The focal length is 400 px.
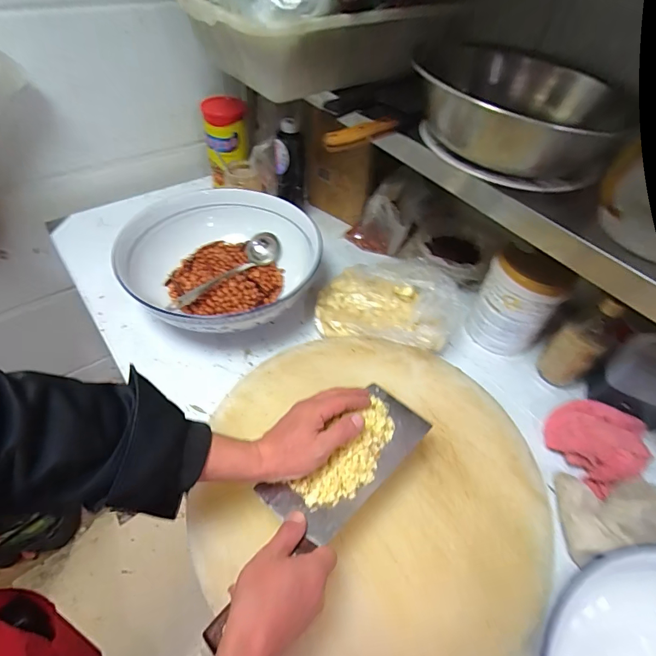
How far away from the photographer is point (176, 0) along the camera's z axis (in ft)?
2.411

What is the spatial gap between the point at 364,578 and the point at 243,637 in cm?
18.2

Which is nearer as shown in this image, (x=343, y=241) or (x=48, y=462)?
(x=48, y=462)

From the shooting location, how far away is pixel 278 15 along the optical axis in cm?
57.4

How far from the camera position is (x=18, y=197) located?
88.4 centimetres

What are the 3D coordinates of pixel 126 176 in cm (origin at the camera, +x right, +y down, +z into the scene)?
(-51.1, -38.4, 102.1)

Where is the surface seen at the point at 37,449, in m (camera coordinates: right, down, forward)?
(-0.214, 0.089, 0.297)

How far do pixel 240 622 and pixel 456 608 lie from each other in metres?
0.256

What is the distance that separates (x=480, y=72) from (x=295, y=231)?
410mm

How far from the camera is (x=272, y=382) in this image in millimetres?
623

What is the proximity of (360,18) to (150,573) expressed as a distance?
148.9cm

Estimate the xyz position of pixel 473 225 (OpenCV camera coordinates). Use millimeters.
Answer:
(328, -230, 904)

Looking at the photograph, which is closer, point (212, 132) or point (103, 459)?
point (103, 459)

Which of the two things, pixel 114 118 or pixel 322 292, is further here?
pixel 114 118

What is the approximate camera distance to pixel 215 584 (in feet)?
1.459

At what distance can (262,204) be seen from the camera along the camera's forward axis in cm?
84.1

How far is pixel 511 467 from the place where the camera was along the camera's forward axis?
568mm

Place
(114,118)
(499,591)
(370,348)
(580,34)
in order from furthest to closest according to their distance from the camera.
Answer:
(114,118) → (580,34) → (370,348) → (499,591)

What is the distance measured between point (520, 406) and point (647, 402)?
7.29 inches

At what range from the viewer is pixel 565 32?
76.8 cm

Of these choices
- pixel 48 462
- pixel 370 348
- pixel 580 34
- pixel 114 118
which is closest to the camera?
pixel 48 462

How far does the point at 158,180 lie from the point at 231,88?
30.2 centimetres

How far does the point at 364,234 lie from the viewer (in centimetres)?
92.7
